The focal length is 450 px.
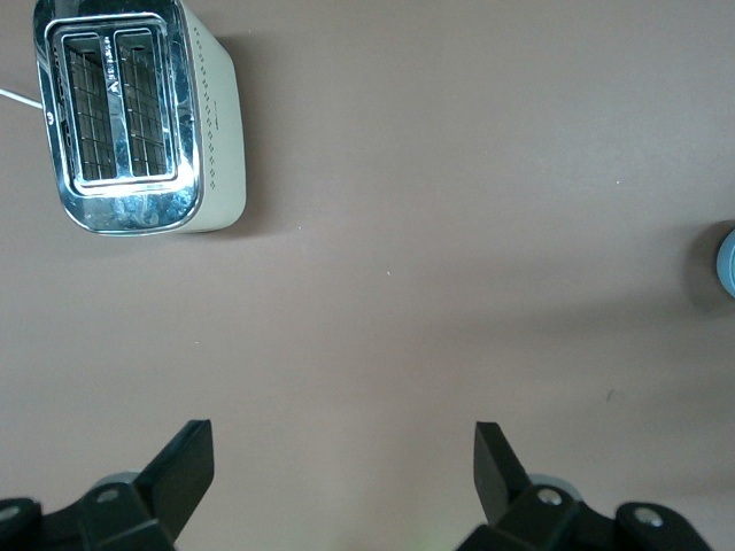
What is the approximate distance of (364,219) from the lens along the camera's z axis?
620mm

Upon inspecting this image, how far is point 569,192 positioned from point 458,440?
0.390 metres

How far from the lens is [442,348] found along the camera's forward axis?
2.106 feet

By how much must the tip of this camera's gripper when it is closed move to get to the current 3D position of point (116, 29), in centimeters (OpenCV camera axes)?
(-23.6, -30.6, 26.3)

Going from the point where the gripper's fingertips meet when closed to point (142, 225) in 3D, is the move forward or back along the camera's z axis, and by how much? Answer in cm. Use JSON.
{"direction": "forward", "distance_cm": 28.7}

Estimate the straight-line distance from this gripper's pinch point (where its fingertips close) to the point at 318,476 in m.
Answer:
0.562

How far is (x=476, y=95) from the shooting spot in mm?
596

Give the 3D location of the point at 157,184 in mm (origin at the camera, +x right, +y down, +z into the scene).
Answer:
(-215, -97, 446)

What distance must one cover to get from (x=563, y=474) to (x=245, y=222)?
0.598 m

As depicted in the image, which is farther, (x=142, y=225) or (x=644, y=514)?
(x=142, y=225)

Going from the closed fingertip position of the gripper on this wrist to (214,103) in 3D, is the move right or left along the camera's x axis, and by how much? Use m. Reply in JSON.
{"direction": "left", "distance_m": 0.162}

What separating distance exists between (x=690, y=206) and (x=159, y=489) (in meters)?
0.720

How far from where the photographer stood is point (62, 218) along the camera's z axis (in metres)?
0.626

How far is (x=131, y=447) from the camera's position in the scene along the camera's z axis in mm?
669

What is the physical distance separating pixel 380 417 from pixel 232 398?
0.724ft

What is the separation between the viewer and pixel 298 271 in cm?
63.1

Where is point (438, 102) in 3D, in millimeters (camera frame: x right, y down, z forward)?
(90, -240, 598)

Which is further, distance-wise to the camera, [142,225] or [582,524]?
[142,225]

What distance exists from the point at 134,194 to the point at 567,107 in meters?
0.546

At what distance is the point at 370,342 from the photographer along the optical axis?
2.108 feet

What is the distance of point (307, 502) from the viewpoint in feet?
2.218

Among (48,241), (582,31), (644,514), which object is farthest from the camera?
(48,241)

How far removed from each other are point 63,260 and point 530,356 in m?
0.686

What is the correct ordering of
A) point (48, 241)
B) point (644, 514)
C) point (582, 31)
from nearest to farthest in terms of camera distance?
point (644, 514) < point (582, 31) < point (48, 241)

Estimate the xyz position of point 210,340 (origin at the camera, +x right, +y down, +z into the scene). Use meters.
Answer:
(-0.233, 0.087, 0.646)

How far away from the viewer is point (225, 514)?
0.681 meters

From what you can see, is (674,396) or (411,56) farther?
(674,396)
